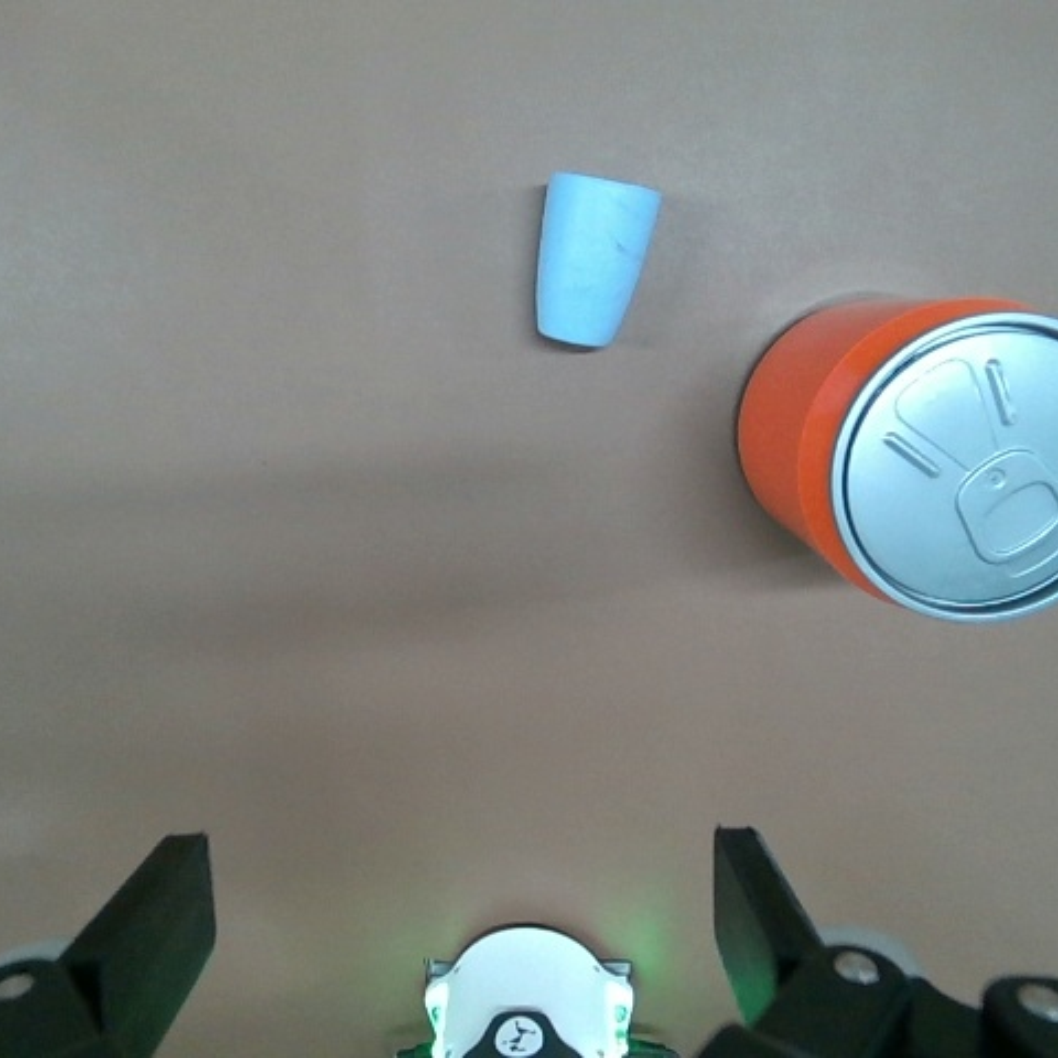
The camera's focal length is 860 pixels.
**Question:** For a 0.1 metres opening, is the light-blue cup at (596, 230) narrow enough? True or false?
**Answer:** True

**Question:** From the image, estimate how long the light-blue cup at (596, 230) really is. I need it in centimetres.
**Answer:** 10.8 centimetres

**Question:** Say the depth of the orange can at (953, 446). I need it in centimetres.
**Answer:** 43.7 centimetres

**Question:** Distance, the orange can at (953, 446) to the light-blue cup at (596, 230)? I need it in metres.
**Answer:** 0.260 metres

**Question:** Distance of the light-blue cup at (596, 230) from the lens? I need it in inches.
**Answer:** 21.9 inches

